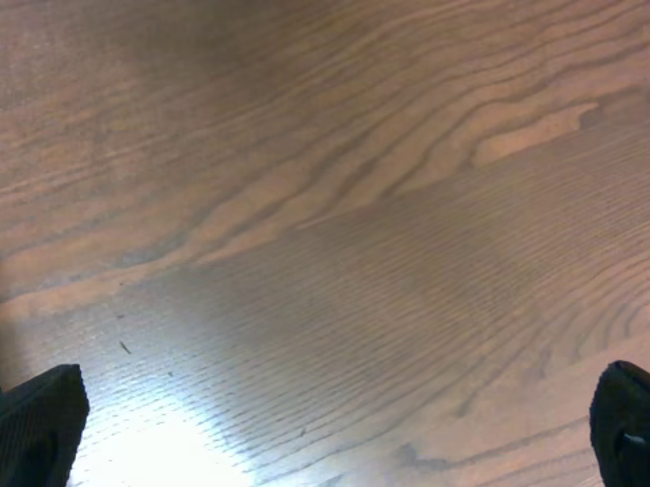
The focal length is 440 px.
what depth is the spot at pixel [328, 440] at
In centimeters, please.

32.2 centimeters

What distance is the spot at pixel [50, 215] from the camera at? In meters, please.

0.270 meters

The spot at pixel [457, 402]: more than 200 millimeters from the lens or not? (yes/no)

Yes

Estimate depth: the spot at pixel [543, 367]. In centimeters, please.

36.7 centimeters

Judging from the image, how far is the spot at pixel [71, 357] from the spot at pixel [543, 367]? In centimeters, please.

35.5 centimeters

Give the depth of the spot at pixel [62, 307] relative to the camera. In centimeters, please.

27.3 centimeters

